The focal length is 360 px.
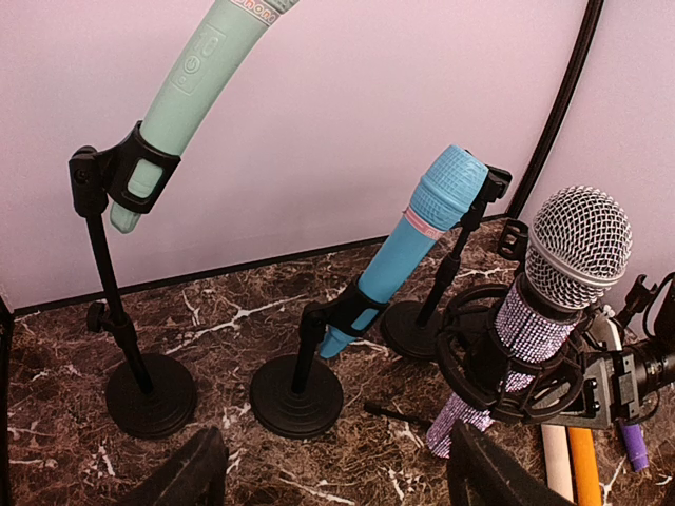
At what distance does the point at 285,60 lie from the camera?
42.0 cm

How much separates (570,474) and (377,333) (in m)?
0.34

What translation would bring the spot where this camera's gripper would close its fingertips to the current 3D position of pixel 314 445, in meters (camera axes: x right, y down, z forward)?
(-0.018, 0.161, 0.278)

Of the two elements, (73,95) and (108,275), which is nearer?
(108,275)

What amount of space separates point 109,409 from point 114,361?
7.8 centimetres

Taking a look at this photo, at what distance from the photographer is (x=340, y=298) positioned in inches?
12.37

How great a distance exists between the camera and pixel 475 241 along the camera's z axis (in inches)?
30.04

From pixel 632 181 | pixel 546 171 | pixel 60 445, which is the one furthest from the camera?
pixel 546 171

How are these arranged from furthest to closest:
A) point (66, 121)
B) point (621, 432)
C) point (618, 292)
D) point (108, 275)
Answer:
point (618, 292) > point (621, 432) > point (66, 121) > point (108, 275)

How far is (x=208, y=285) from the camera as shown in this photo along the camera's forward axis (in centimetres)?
53.1

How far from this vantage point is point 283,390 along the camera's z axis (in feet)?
1.31

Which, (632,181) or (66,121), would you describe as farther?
(632,181)

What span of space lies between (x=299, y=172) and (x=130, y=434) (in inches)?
16.92

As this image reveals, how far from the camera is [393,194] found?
2.227 ft

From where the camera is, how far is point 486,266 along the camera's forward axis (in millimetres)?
697

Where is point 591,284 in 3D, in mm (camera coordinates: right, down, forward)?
(112, 13, 126)

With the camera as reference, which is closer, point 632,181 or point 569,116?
point 632,181

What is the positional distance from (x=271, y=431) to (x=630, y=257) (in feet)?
2.84

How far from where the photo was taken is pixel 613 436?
0.40 metres

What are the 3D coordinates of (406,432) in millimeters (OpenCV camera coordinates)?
(95, 217, 398)

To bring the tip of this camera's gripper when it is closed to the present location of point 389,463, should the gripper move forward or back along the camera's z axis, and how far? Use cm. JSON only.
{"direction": "back", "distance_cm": 2.1}

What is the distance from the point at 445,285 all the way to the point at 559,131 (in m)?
0.67

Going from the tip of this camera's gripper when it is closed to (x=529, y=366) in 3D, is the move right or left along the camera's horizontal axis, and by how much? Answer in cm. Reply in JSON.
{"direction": "right", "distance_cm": 10.5}

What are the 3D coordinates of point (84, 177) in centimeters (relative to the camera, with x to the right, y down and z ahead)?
(-15.2, -4.8, 18.8)

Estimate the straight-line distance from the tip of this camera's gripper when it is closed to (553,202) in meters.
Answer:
0.13

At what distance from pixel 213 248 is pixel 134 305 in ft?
0.51

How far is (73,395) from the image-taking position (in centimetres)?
34.2
